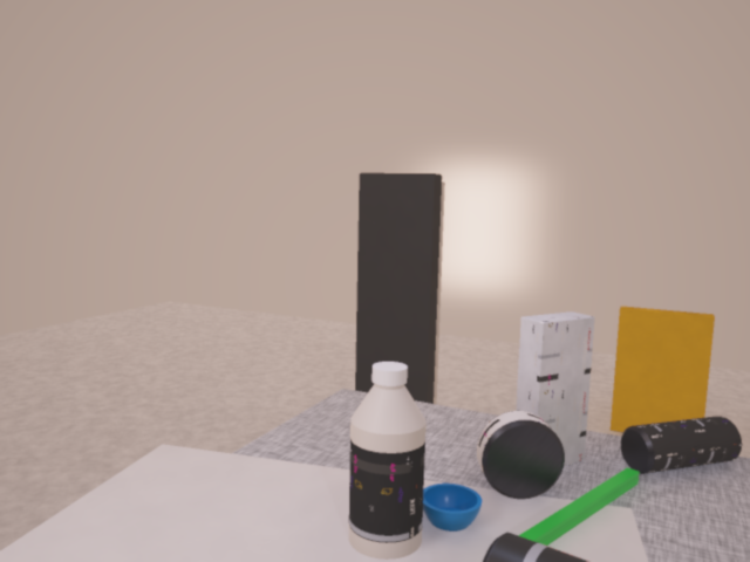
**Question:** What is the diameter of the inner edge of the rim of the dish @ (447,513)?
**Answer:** About 5.0 centimeters.

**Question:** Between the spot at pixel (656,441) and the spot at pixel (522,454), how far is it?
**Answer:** About 17.3 centimeters.

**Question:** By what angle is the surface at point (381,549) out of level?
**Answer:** About 90 deg.

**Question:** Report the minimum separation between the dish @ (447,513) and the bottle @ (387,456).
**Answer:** About 0.7 centimeters.

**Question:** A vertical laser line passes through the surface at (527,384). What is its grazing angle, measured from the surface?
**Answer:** About 0 deg.

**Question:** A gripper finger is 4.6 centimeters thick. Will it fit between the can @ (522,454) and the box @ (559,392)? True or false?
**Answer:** False.

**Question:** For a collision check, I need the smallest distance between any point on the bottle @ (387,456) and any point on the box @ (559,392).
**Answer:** About 18.2 centimeters.

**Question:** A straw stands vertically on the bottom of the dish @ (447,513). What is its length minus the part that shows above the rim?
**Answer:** About 1.9 centimeters.

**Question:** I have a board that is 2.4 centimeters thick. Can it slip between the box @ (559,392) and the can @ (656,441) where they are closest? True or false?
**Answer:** True.

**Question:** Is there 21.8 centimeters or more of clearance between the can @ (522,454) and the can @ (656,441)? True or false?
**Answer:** False.

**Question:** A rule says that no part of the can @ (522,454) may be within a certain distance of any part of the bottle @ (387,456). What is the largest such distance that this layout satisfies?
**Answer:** About 9.1 centimeters.

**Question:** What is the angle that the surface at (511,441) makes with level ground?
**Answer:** About 90 deg.

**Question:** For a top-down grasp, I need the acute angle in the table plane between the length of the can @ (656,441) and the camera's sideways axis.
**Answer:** About 18 deg.

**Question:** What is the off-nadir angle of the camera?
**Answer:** About 82 deg.

